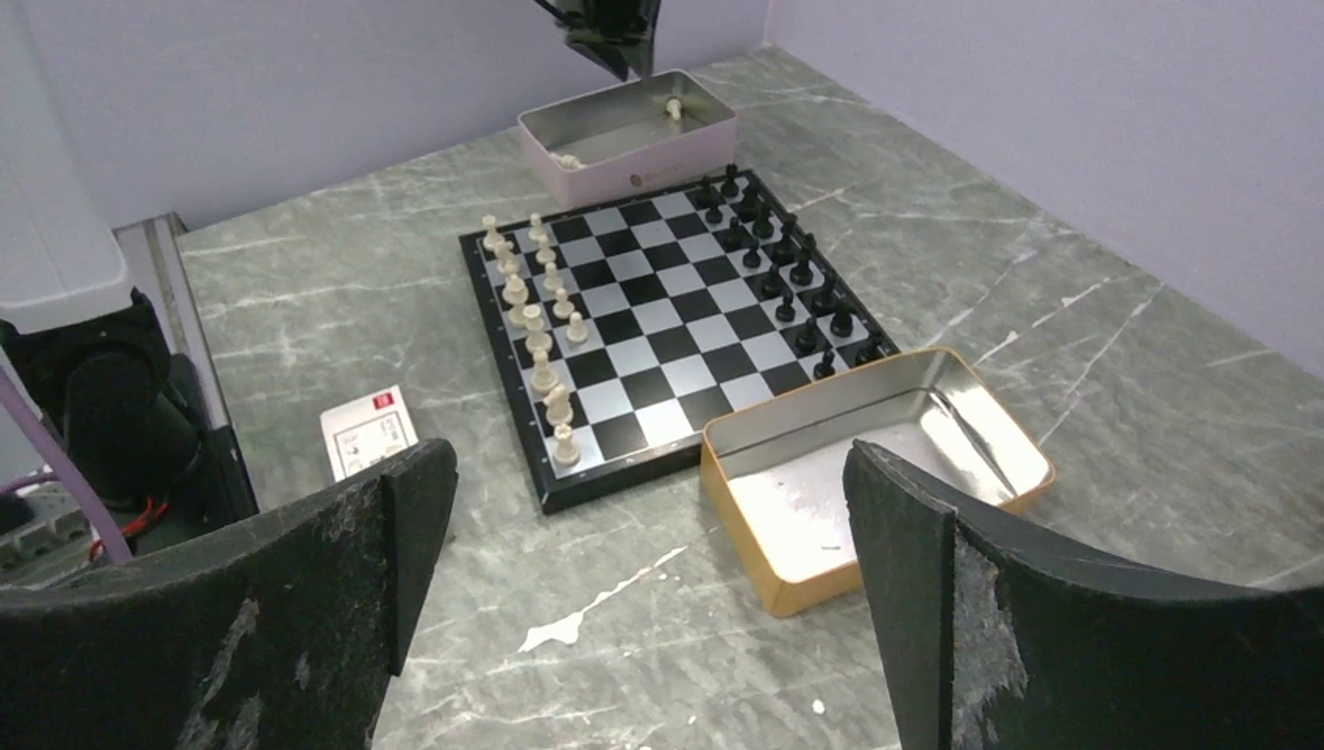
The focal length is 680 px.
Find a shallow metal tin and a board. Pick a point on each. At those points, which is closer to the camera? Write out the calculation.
Shallow metal tin: at (645, 152), depth ≈ 61.7 cm
Board: at (687, 355), depth ≈ 50.1 cm
Compare the depths: 50.1 < 61.7
Answer: board
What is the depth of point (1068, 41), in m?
0.57
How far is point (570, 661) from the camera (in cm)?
37.7
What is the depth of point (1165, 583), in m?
0.07
